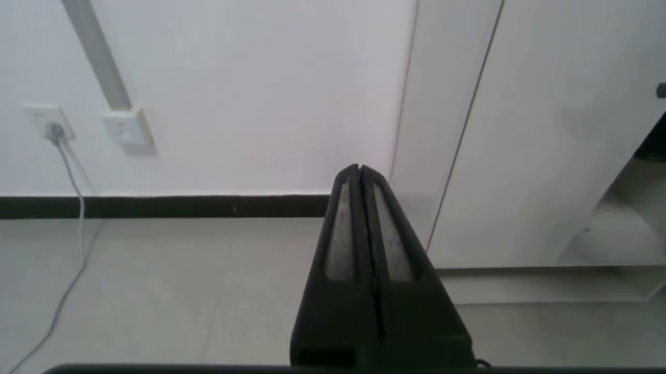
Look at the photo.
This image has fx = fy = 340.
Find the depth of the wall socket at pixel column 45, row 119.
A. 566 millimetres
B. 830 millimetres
A. 566 millimetres
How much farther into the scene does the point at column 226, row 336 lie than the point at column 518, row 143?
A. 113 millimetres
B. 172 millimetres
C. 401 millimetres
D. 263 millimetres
B. 172 millimetres
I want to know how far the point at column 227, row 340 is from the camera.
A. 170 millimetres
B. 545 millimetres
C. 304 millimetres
B. 545 millimetres
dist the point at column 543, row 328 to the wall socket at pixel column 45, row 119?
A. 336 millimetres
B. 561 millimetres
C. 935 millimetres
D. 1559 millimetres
C. 935 millimetres
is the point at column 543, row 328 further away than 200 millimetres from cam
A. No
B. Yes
B. Yes
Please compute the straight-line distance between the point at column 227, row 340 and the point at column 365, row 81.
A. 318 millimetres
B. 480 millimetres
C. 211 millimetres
B. 480 millimetres
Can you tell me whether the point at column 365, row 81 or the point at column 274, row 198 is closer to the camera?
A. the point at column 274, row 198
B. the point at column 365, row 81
B. the point at column 365, row 81
